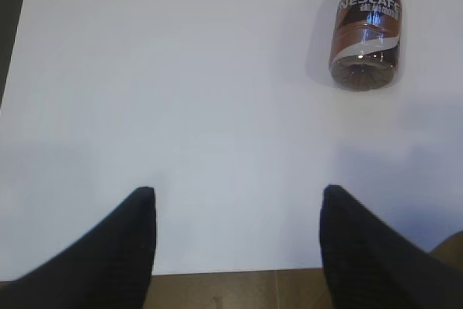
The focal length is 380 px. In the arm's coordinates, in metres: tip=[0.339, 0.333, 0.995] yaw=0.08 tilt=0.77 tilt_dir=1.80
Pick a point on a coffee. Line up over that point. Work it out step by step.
Coffee: at (366, 15)
Going straight down, the gripper lands at: (270, 251)
Error right in the picture: about 0.090 m
Error up in the picture: about 0.187 m
Picture right, in the arm's axes = (cos(yaw), sin(yaw)) = (cos(0.08), sin(0.08)) = (0.997, 0.080)
Picture up, in the arm's axes = (-sin(yaw), cos(yaw)) = (-0.080, 0.997)
Move = error right * picture right + error up * picture up = 0.090 * (0.997, 0.080) + 0.187 * (-0.080, 0.997) = (0.075, 0.194) m
Target = tip + move = (0.339, 0.333) + (0.075, 0.194) = (0.414, 0.527) m
Length of the move = sqrt(0.075^2 + 0.194^2) = 0.208 m
Already lined up (within 0.02 m)? 0.208 >= 0.02, so no
